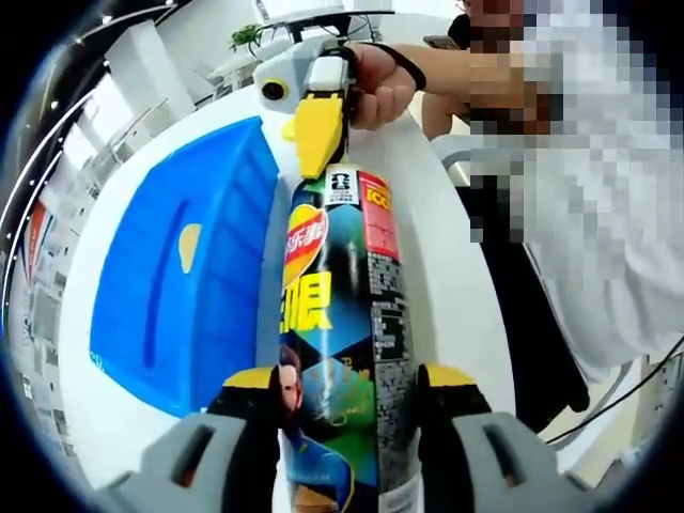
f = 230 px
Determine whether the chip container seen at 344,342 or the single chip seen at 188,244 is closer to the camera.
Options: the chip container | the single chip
the chip container
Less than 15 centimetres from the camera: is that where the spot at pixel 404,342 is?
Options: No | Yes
Yes
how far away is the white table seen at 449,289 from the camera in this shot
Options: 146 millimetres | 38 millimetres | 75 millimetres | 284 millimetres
146 millimetres
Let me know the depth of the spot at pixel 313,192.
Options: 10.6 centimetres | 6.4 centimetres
10.6 centimetres
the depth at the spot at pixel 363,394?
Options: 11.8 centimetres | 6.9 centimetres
6.9 centimetres
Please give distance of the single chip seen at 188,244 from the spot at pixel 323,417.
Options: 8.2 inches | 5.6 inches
8.2 inches
